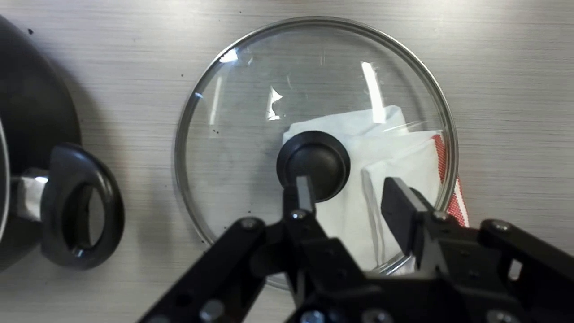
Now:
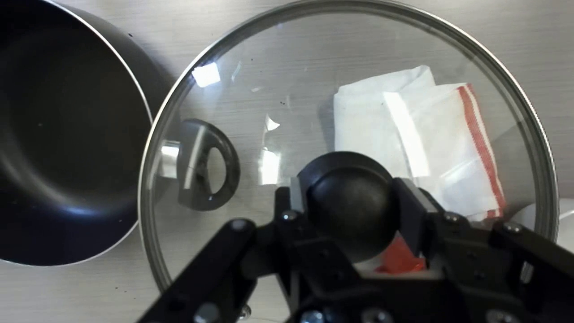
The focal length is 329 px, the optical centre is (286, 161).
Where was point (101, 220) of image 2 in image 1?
out of view
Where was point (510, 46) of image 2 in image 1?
[487, 91]
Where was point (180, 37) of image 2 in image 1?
[93, 41]
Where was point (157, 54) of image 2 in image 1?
[62, 58]
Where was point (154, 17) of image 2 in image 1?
[61, 13]
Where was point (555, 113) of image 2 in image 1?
[536, 173]
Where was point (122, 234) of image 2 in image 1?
out of view
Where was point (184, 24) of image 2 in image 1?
[99, 24]
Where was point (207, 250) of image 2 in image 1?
on the gripper
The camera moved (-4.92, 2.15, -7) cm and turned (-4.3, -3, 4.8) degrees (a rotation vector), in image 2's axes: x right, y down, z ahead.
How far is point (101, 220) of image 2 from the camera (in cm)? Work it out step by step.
Match in image 1: out of view, so can't triangulate
Depth by eye ~ 39.4 cm
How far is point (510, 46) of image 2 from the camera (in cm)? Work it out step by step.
Match in image 1: (487, 91)
Lens distortion: small
With the camera's turn undone = (487, 91) rotated by (4.3, 3, -4.8) degrees = (508, 43)
Disparity in y = 43 - 46 = -3 px, too small to triangulate
Depth by eye ~ 35.8 cm
